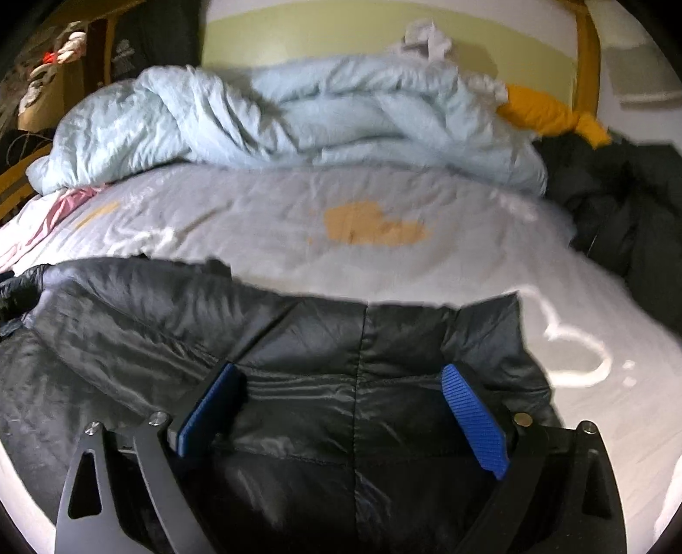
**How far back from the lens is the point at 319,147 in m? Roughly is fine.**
0.48 m

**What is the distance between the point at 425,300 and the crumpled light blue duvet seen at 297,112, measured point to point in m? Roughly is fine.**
0.48 m

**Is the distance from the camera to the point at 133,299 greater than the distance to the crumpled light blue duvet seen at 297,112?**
No

